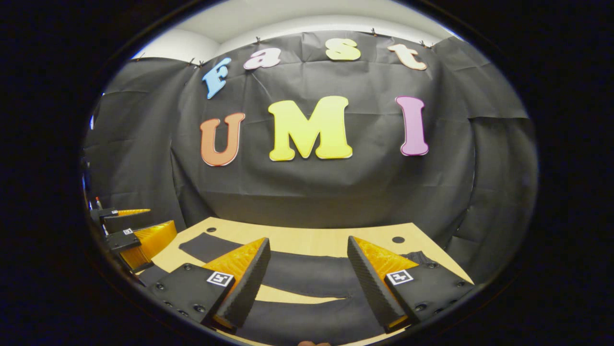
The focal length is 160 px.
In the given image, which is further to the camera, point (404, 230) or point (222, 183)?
point (222, 183)

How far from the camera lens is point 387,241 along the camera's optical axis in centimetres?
51.4

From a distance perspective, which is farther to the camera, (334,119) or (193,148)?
(193,148)

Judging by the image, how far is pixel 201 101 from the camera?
2.290 ft

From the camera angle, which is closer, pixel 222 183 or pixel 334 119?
pixel 334 119

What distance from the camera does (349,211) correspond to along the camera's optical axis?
66.4 centimetres

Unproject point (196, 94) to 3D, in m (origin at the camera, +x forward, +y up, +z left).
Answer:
(0.681, 0.620, 0.739)

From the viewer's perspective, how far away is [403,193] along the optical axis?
0.63 meters

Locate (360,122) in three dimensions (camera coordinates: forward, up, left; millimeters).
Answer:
(593, 262, -226)

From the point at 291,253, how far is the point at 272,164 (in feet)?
1.39

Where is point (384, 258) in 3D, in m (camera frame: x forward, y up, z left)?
(0.093, -0.072, -0.060)

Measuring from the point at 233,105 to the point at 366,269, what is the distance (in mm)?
884

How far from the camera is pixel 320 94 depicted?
2.013 feet

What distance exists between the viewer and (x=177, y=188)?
705mm

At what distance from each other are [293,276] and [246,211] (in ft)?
1.54

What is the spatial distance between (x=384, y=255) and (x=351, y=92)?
72.8 cm

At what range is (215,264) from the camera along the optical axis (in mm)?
82

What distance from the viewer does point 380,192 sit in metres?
0.63

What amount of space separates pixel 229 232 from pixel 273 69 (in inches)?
38.71

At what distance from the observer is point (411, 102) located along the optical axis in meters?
0.52

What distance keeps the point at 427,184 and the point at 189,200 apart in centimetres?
137.9
